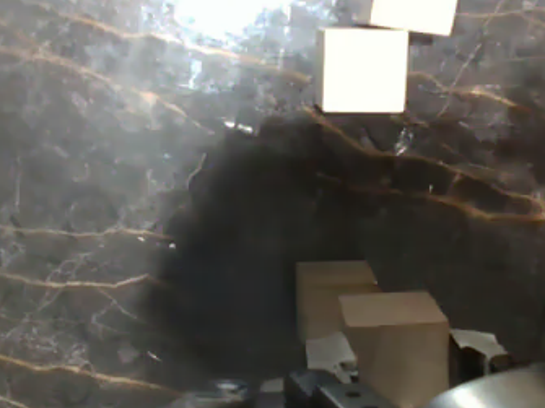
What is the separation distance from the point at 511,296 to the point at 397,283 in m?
0.047

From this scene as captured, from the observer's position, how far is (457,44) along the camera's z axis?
0.925 feet

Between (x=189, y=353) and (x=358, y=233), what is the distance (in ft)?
0.282

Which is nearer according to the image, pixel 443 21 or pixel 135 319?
pixel 443 21

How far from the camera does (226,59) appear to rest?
0.281m

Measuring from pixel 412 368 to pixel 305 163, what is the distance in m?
0.118

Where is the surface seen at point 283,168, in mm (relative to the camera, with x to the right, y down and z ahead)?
(5, -14, 291)

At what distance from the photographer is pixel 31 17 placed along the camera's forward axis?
0.276m

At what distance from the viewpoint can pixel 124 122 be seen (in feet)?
0.936

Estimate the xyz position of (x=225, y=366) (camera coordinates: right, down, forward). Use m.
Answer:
(-0.020, 0.068, 0.308)

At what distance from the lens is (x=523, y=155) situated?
0.292m

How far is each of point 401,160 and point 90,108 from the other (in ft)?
0.404

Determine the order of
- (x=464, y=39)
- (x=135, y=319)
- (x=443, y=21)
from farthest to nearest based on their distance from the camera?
(x=135, y=319)
(x=464, y=39)
(x=443, y=21)

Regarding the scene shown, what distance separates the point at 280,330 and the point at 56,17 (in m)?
0.152

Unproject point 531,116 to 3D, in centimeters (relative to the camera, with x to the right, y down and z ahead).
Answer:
(10.1, -3.4, 28.9)

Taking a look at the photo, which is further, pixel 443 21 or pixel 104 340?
pixel 104 340

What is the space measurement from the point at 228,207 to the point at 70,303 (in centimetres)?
7.6

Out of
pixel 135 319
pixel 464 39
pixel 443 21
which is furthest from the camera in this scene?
pixel 135 319

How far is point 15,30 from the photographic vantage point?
0.277 m

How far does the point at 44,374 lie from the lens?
30.7 centimetres

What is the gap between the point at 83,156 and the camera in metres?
0.288

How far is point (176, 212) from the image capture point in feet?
0.963

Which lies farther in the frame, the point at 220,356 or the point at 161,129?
the point at 220,356
